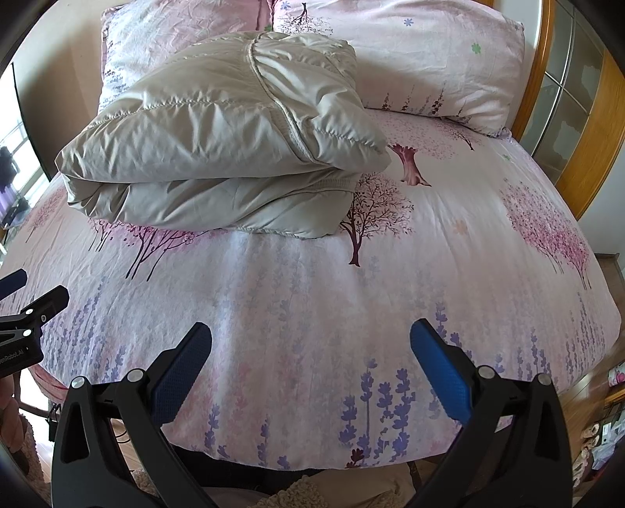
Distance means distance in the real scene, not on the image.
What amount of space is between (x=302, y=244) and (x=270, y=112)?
0.323 feet

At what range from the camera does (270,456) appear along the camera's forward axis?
0.095 m

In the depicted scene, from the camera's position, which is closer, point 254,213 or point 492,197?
point 254,213

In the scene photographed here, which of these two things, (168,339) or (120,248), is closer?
(168,339)

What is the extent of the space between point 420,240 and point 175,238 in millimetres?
208

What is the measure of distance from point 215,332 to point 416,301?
5.40 inches

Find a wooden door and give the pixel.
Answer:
[586, 137]

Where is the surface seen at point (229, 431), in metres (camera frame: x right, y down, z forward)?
(-0.045, 0.098, 0.102)

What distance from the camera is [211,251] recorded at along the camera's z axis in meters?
0.174

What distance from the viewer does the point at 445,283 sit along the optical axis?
16.6cm

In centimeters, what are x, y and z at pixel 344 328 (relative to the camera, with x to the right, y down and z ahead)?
(2.1, 4.6, 14.5)

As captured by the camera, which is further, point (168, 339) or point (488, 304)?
point (488, 304)

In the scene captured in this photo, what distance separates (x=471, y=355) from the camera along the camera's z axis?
13.0 cm

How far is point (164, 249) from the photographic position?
0.572 feet

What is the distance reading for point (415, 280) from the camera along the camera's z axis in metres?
0.168

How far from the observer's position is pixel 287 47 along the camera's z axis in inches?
6.02

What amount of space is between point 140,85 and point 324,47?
0.550 ft

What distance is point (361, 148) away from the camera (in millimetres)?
130
